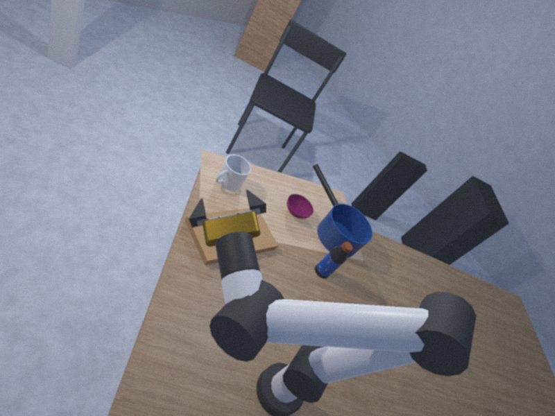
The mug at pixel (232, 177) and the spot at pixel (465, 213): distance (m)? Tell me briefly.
My estimate is 1.81 metres.

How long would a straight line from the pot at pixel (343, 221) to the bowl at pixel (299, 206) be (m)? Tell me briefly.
approx 0.18 metres

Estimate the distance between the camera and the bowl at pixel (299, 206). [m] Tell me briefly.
Around 1.39 metres.

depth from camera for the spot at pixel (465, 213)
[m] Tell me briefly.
Looks like 2.45 metres.

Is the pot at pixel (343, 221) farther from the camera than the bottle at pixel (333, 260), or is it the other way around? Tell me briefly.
The pot is the more distant one.

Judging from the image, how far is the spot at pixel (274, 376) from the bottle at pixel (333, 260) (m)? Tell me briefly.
They're about 0.39 metres apart.

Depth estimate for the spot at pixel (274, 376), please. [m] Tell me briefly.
Maybe 0.90 metres.

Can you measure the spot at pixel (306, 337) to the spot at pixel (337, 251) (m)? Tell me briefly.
0.59 metres

